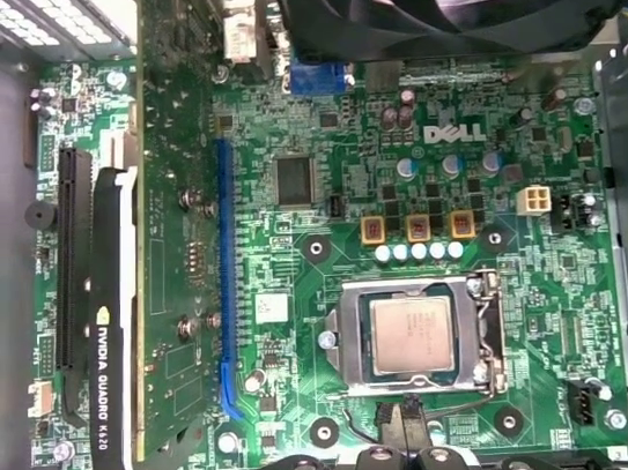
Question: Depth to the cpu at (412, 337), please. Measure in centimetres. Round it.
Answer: That's 18 cm.

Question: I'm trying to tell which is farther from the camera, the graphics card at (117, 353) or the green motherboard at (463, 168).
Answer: It's the green motherboard.

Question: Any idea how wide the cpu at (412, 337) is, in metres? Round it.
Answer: It measures about 0.03 m.

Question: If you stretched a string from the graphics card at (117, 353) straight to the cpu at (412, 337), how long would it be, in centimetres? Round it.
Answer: Estimated: 11 cm.

